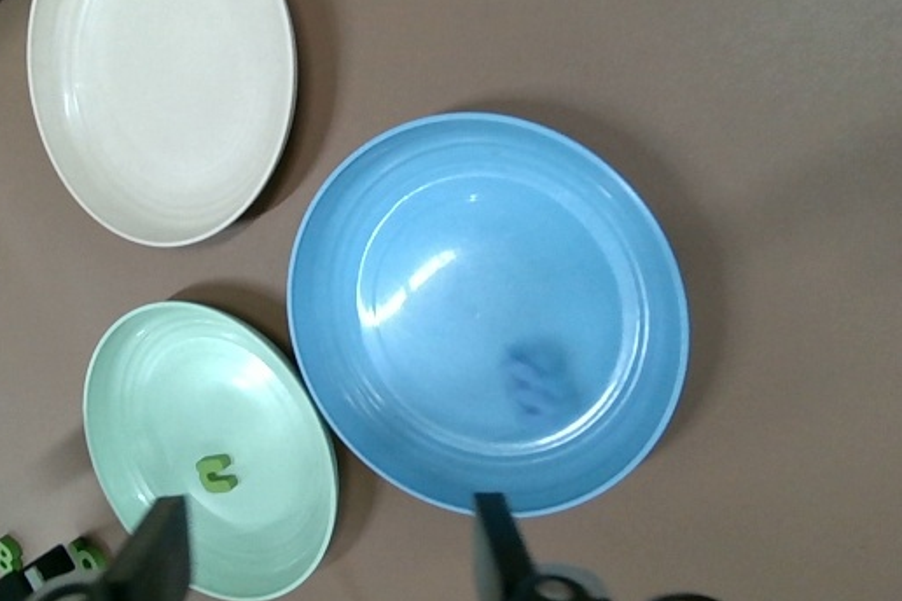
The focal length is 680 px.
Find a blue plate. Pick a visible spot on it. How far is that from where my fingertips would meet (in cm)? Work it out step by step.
Where the fingertips would meet: pixel (331, 518), depth ≈ 16.4 cm
Blue plate: pixel (486, 299), depth ≈ 33.0 cm
Ahead = object depth − fingertip depth = 33.0 − 16.4 = 16.6 cm
Right of the fingertips ≈ 6.5 cm
Down from the fingertips ≈ -4.6 cm
Distance = √(ahead² + right² + down²) = √(16.6² + 6.5² + (-4.6)²) = 18.4 cm
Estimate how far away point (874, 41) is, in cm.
25.2
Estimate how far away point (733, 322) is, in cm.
29.3
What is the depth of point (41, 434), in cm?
52.5
